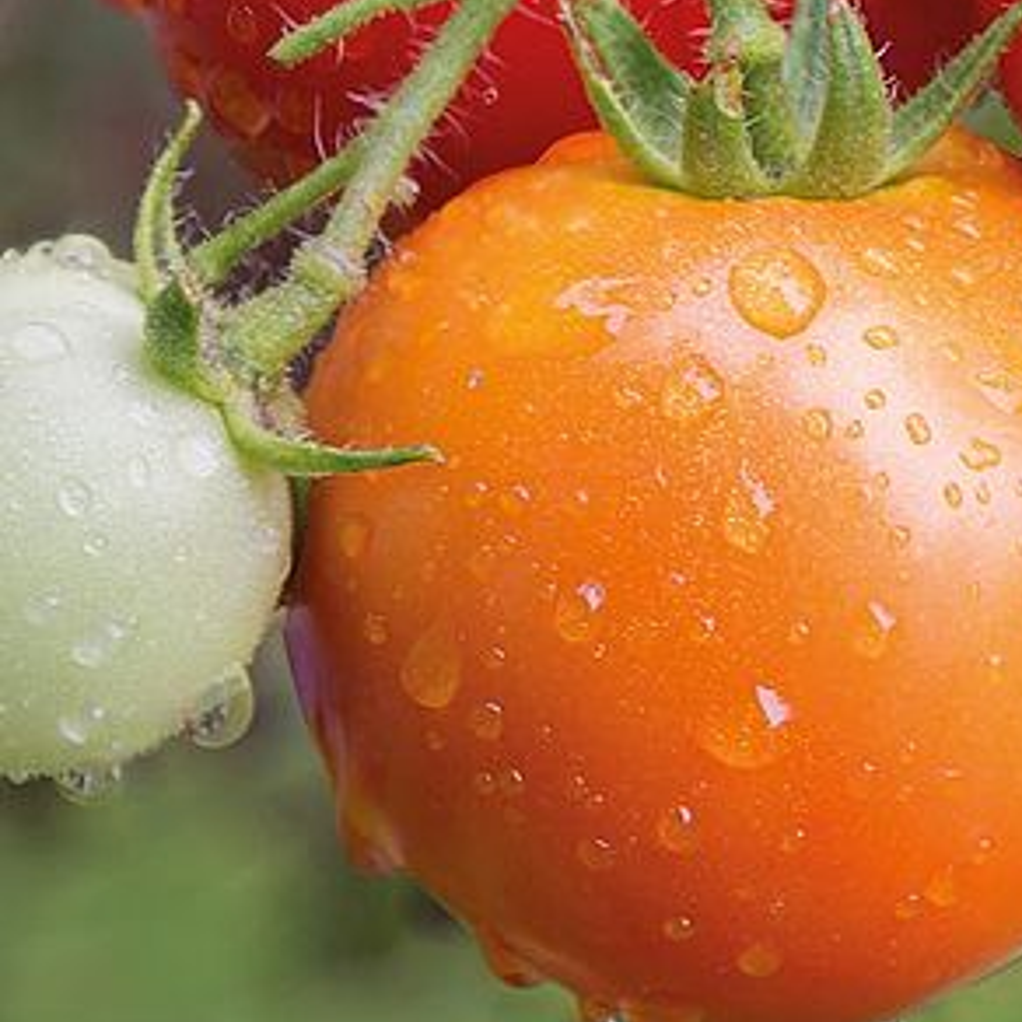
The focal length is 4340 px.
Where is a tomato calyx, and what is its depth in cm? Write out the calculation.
Location: (775, 92)
Endpoints: (589, 96), (985, 85)
Size in the image = sqrt((985 - 589)^2 + (96 - 85)^2) = 396 px
True size ≈ 2.6 cm
Depth = focal length * true size / size in the image = 4340 * 2.6 / 396 = 28.5 cm
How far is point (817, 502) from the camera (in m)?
0.273
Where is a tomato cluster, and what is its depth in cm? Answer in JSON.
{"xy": [967, 379], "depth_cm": 28.0}
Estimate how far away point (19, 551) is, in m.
0.270
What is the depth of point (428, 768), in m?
0.281
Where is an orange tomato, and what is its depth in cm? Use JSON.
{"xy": [768, 586], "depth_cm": 27.2}
